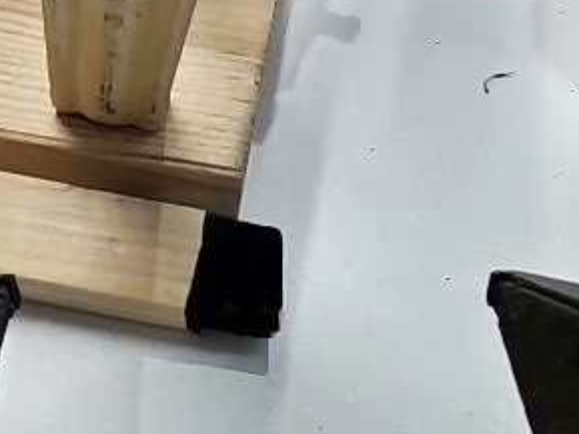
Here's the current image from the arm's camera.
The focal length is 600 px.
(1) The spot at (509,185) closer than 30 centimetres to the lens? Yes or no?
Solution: yes
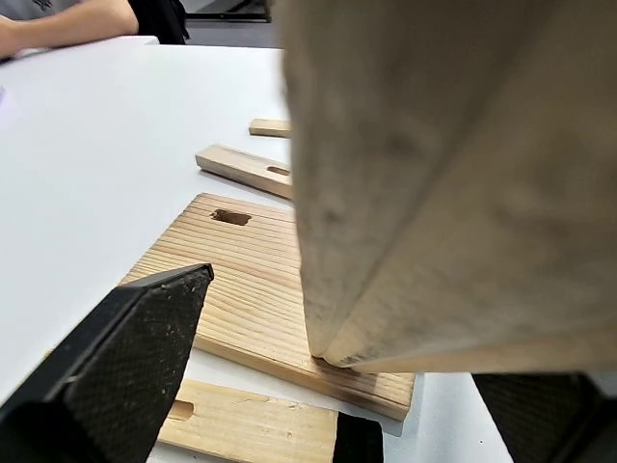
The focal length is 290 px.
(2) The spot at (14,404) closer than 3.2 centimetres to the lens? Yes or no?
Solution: no
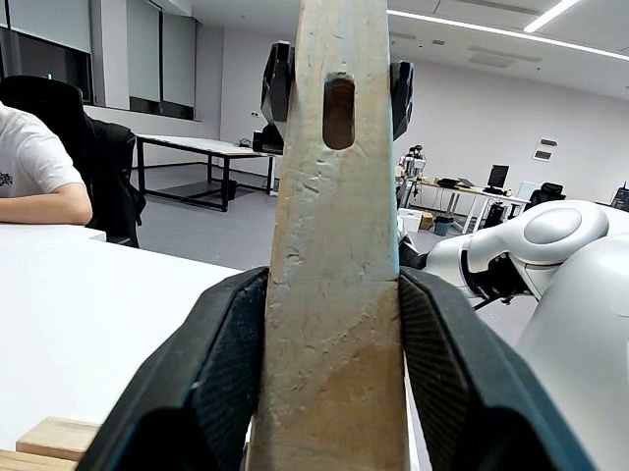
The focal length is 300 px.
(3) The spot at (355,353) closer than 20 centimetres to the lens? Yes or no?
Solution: yes
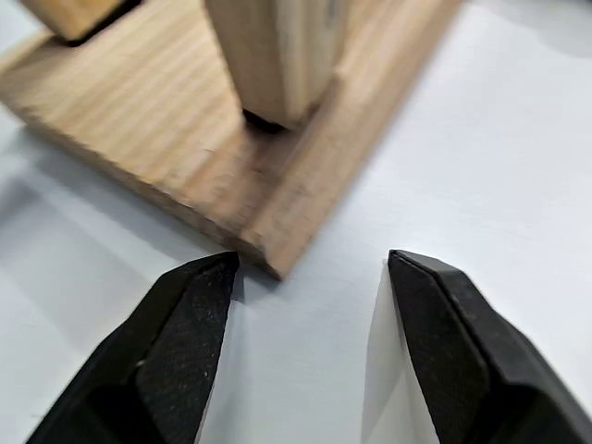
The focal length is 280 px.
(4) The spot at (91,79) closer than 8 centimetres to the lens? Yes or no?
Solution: no
